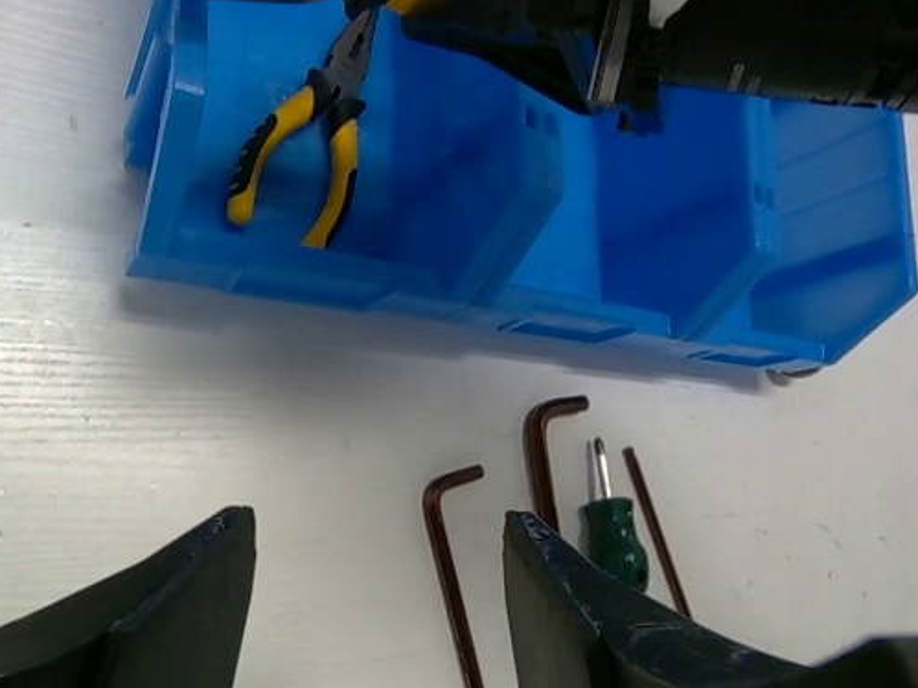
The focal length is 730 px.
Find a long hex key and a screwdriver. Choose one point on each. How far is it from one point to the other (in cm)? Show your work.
Long hex key: at (435, 516), depth ≈ 38.8 cm
Screwdriver: at (613, 547), depth ≈ 42.3 cm
Gap across the image ≈ 10.9 cm
Depth gap = 42.3 - 38.8 = 3.5 cm
Distance = sqrt(gap across the image^2 + depth gap^2) = sqrt(10.9^2 + 3.5^2) = 11.4 cm
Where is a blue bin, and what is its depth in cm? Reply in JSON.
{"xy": [736, 236], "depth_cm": 37.9}
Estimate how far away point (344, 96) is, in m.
0.37
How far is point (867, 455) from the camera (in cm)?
60.7
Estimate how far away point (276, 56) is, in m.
0.37
